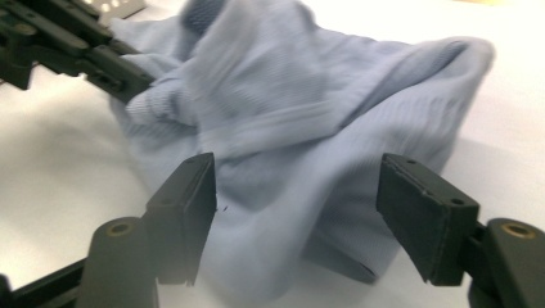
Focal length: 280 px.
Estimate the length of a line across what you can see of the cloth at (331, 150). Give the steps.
Real size ≈ 18.3 cm
Opposite edges: (131, 150), (451, 150)
Apparent size = 451 - 131 = 320 px
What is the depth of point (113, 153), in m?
0.222
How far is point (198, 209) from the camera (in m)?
0.078
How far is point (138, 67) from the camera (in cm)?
16.8
